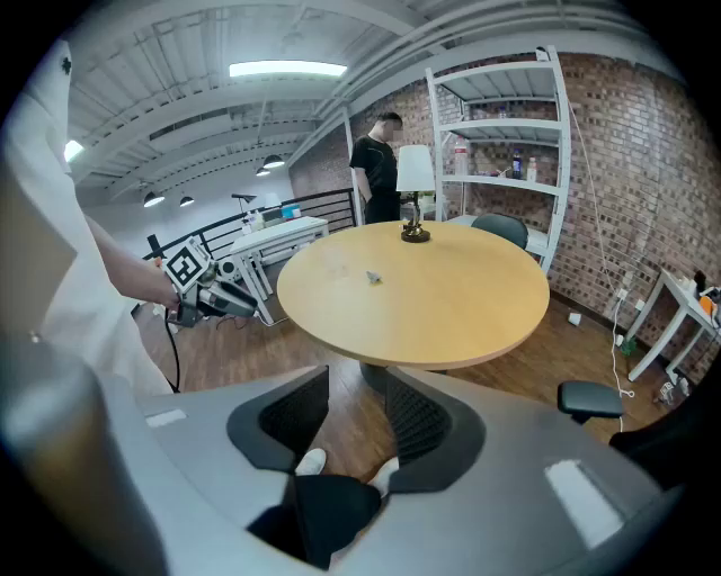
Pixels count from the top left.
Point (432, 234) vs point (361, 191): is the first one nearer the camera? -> Yes.
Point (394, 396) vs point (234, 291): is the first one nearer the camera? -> Yes.
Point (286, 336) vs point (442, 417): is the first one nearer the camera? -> No.
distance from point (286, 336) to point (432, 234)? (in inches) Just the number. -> 52.4
